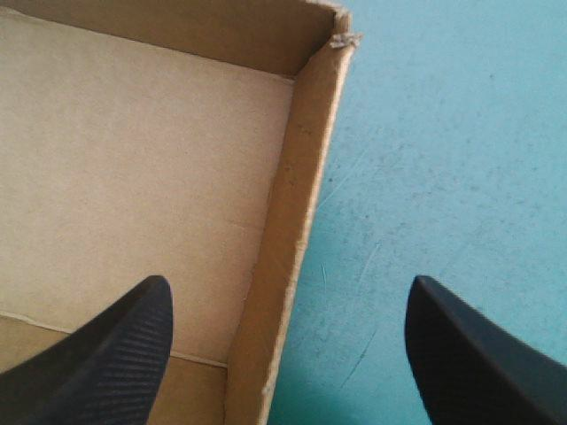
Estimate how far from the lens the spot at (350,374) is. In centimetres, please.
Maybe 26.2 centimetres.

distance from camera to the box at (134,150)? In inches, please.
Close to 10.3 inches.

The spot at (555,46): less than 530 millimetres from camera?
yes

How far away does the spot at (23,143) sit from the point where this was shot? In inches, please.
I'd estimate 10.2 inches.

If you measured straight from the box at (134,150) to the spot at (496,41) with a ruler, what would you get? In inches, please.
About 9.1 inches, straight-line.

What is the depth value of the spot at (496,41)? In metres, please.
It's 0.271 metres away.

